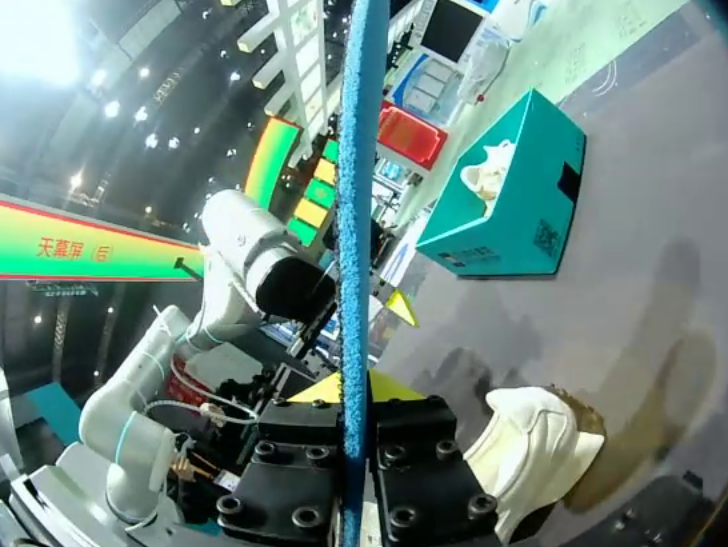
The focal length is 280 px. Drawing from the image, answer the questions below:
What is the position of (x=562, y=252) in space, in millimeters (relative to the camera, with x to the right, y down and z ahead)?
(295, -30, 346)

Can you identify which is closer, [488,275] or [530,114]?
[530,114]

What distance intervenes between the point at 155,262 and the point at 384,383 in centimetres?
730.3

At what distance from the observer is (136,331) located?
5.448 metres

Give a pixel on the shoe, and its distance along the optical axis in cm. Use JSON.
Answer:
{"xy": [531, 456], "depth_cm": 14.9}

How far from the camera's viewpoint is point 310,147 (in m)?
7.793

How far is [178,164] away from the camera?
5.061m

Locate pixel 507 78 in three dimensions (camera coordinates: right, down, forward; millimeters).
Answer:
(2763, -3697, 3924)

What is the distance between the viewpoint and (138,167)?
409.8 centimetres

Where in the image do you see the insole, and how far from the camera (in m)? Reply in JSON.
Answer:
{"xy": [358, 230], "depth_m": 0.065}

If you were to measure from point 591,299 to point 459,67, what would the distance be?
27.736 feet

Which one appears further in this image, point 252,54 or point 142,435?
point 252,54

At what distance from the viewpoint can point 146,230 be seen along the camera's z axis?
5.002 metres

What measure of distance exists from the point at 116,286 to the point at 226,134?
178.23 inches

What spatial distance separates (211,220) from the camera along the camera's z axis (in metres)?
0.392

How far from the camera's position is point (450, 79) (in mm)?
6441

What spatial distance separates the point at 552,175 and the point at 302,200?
26.109 ft

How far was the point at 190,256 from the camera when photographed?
646.9 cm

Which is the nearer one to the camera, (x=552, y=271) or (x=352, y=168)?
(x=352, y=168)
